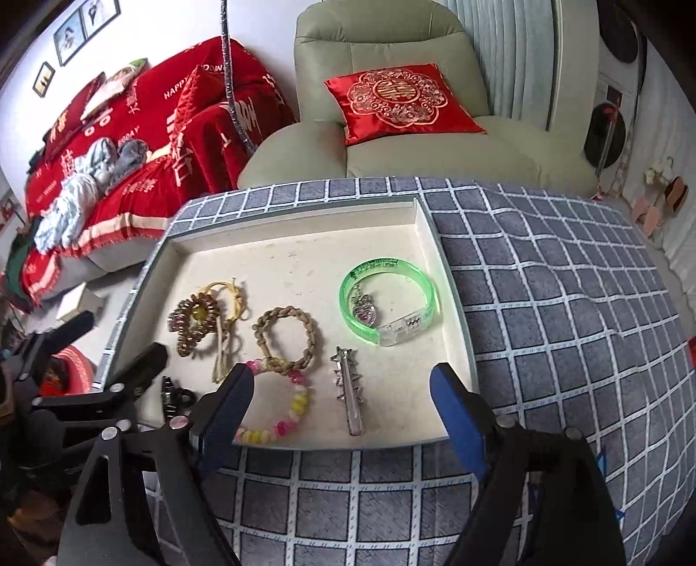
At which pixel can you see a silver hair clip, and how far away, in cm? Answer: column 350, row 394, 17.1 cm
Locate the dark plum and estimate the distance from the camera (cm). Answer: I can't spot any dark plum.
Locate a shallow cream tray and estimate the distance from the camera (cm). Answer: column 287, row 257, 25.9 cm
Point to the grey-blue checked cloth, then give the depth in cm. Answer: column 543, row 326, 17.9 cm
